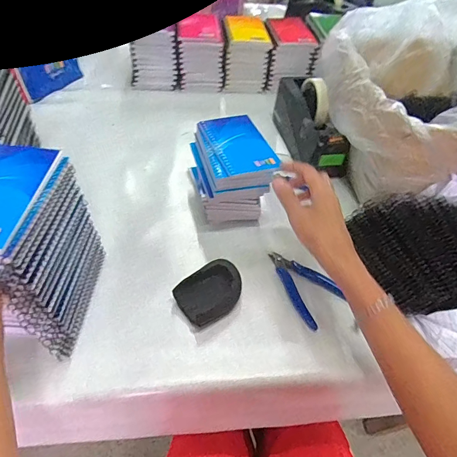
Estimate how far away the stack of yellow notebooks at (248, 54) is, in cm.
81.2
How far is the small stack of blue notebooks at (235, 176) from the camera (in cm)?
55.2
